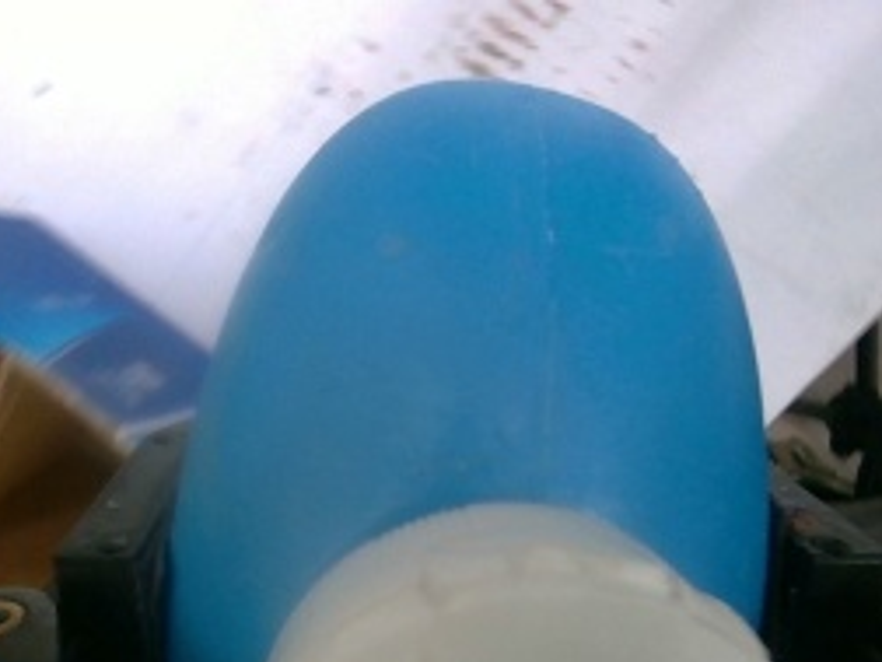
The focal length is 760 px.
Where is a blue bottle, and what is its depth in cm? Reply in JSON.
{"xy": [488, 348], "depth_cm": 7.4}
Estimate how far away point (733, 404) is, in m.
0.08
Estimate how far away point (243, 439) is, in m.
0.08
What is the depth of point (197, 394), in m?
0.36
